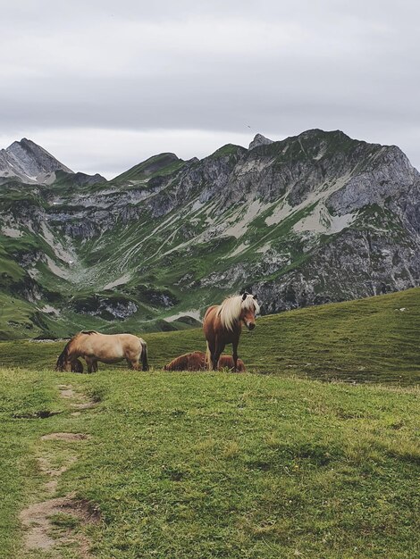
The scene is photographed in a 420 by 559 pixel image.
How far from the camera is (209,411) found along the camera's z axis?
1994 cm

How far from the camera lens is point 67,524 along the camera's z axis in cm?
1320

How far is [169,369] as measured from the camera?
37.3 meters

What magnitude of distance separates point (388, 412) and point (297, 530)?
9.43m

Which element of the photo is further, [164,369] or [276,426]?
[164,369]

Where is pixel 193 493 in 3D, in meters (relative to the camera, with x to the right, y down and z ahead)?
(-0.42, 5.46, 14.01)

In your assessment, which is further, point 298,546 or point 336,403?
point 336,403

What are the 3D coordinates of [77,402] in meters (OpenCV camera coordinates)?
(-5.77, 5.34, 23.86)

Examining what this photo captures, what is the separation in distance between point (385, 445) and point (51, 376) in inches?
771

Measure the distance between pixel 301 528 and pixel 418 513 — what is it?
2.83 m

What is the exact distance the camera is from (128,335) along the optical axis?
3356 centimetres

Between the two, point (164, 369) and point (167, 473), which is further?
point (164, 369)

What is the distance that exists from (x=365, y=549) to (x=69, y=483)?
8.01 metres

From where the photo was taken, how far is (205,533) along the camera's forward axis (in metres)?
12.5

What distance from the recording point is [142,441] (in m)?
17.5

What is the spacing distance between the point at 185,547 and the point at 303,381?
15.7 metres

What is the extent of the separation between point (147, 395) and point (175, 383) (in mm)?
2255

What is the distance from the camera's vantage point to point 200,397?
21969 millimetres

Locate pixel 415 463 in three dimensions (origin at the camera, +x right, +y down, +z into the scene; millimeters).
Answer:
(5673, 5082, 15117)

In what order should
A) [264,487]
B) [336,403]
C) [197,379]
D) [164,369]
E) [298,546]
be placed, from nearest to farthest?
[298,546] < [264,487] < [336,403] < [197,379] < [164,369]

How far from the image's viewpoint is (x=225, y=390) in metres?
23.0

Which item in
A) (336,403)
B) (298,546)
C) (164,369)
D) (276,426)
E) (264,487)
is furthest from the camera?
(164,369)

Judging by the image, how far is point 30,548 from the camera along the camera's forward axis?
12.1 meters
